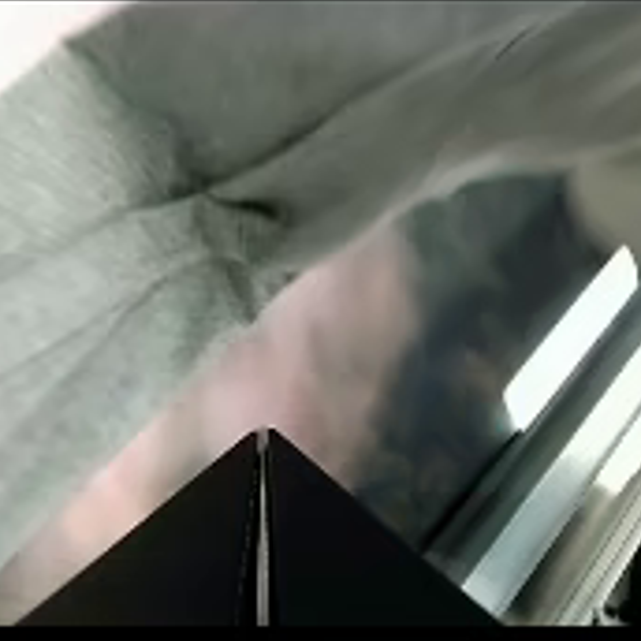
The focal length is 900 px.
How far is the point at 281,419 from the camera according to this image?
502mm

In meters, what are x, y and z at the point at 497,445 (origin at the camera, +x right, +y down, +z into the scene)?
(0.122, 0.087, 0.629)

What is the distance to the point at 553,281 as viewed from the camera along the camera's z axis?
66.7 cm

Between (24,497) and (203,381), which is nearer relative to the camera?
(24,497)

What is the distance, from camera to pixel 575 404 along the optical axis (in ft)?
2.22

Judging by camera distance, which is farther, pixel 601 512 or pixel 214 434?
pixel 601 512

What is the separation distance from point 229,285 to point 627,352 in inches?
14.38

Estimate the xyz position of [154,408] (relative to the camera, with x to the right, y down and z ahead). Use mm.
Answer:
(-85, 45, 455)

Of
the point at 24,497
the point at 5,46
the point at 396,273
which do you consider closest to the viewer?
the point at 24,497

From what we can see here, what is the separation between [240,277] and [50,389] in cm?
12.5

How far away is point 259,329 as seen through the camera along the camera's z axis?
496mm

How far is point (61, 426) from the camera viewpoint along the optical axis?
0.42 meters

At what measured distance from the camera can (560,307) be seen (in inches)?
26.48

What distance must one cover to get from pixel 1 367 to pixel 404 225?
0.27 meters

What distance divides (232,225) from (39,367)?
0.435 feet

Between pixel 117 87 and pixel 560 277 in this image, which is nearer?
pixel 117 87

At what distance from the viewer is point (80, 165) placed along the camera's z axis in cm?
43.7

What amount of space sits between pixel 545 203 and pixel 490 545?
248mm

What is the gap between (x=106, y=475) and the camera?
1.406 ft

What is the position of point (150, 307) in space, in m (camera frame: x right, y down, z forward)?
(-0.088, -0.007, 0.462)

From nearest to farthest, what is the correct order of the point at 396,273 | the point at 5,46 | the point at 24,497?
the point at 24,497 → the point at 5,46 → the point at 396,273

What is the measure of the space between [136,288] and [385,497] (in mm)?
212

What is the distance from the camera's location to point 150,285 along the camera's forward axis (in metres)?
0.46
